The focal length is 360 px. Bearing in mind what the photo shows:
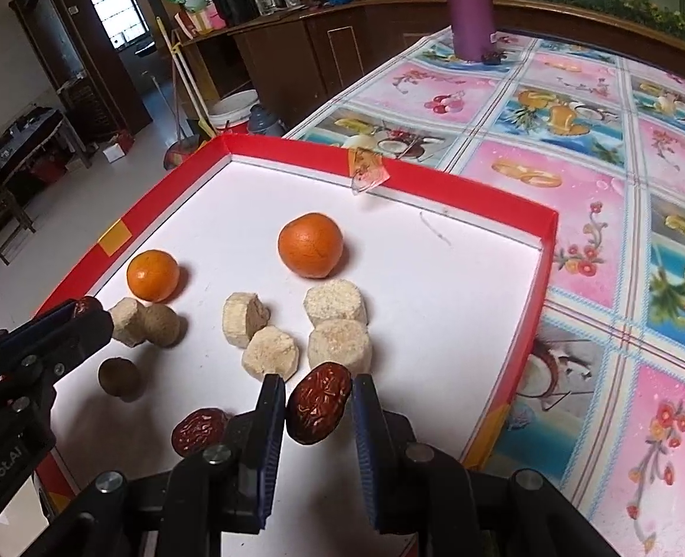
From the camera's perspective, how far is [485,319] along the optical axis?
15.9 cm

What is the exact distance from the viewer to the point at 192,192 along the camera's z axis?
26.3cm

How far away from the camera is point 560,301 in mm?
159

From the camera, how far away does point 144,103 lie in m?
3.08

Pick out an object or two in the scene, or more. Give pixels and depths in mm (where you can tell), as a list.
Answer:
- red-rimmed white tray (528, 221): 173 mm
- loose red date (198, 429): 127 mm
- flowered tablecloth (677, 257)
- brown round fruit (118, 379): 151 mm

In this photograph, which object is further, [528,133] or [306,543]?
[528,133]

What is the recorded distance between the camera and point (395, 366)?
0.496ft

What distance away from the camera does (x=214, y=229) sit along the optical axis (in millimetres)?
231

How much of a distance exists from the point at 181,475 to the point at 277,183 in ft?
0.71

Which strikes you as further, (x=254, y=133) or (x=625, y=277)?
(x=254, y=133)

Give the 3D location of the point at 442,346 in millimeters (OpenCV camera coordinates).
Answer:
(44, 29, 154)

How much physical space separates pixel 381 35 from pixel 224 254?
51.72 inches

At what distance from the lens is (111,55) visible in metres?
2.34

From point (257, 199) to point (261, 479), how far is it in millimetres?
204

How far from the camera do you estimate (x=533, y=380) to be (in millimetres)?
138

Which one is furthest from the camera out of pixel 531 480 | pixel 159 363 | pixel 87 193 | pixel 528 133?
pixel 87 193

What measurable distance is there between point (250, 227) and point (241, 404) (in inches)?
4.63

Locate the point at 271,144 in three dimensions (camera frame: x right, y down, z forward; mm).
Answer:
(-50, -98, 249)
